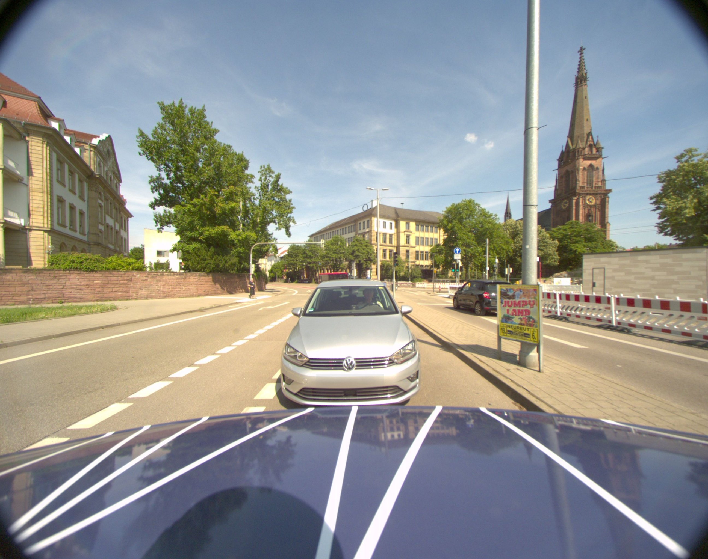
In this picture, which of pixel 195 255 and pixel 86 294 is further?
pixel 195 255

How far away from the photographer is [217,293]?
25398 mm

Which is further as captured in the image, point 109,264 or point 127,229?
point 127,229

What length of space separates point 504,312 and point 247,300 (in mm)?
21675

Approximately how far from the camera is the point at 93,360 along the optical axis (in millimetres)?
5620

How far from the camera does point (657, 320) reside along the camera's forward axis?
10.8 metres

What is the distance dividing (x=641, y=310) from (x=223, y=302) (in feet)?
74.9

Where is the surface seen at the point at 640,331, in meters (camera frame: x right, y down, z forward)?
(8.19, 1.42, 7.13)

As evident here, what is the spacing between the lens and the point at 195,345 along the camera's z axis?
6.86 metres

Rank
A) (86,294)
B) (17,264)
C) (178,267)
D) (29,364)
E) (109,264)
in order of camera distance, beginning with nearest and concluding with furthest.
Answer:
(29,364) < (86,294) < (109,264) < (17,264) < (178,267)

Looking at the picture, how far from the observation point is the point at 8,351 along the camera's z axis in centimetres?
642

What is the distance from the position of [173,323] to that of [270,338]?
19.9 feet

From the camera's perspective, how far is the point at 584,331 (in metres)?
8.12

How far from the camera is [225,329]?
894 cm

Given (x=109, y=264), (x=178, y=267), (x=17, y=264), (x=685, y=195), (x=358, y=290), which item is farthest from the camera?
(x=178, y=267)

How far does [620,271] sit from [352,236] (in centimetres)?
6843

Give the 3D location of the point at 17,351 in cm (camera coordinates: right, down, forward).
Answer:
(-887, 183, 652)

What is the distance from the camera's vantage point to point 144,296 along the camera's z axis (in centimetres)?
1943

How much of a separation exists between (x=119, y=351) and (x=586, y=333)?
13431 millimetres

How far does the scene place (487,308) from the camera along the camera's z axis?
381 inches

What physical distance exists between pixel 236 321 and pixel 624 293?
700 inches

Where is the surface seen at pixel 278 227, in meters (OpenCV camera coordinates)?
(-9.09, -6.42, 29.31)
